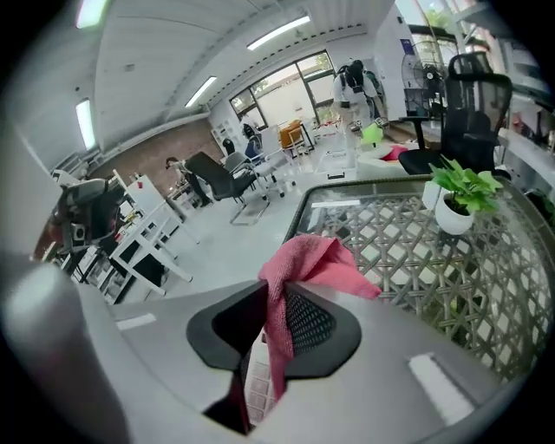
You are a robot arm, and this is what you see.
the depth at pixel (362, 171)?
118.6 cm
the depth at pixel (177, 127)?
299.3 cm
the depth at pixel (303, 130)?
264.5 cm
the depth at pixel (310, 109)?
310.7 cm
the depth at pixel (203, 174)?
128.5 cm
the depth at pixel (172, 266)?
102.9 cm
